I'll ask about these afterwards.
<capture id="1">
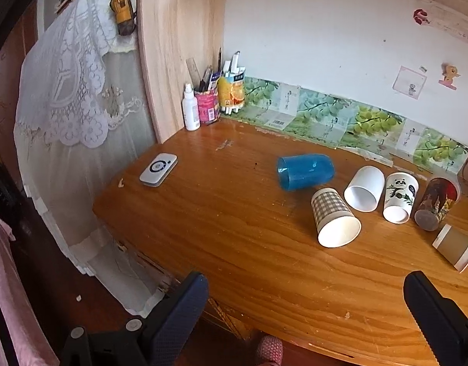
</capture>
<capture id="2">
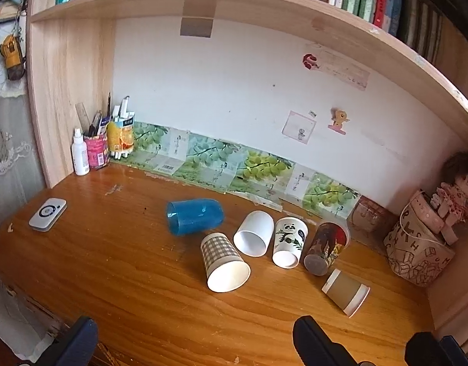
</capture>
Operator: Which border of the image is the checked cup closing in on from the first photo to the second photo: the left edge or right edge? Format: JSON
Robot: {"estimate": "left edge"}
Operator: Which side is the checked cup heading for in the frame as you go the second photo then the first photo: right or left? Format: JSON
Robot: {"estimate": "right"}
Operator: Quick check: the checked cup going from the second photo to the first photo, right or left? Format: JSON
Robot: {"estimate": "right"}
